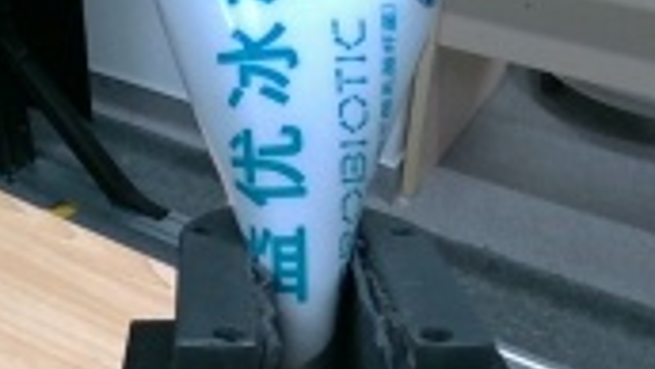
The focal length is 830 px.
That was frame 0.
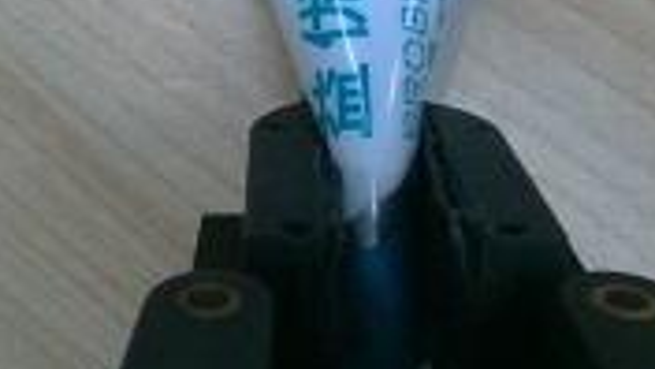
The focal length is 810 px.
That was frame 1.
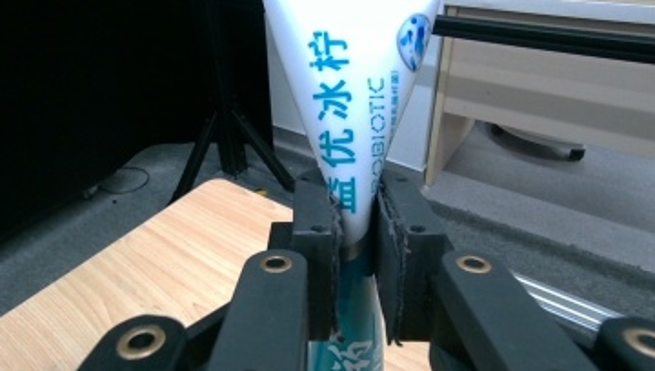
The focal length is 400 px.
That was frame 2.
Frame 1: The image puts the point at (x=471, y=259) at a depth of 7.9cm.
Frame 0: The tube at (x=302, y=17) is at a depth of 8.1cm.
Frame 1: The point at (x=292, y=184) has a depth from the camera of 8.4cm.
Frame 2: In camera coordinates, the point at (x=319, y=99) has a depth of 8.2cm.
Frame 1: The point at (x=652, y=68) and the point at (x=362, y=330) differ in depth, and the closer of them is the point at (x=362, y=330).
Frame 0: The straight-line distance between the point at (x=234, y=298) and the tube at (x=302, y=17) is 2.8cm.
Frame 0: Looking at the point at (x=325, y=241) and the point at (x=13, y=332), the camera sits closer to the point at (x=325, y=241).
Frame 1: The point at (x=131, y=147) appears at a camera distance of 12.2cm.
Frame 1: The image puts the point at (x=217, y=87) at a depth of 12.3cm.
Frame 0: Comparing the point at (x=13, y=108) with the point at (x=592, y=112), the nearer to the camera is the point at (x=13, y=108).
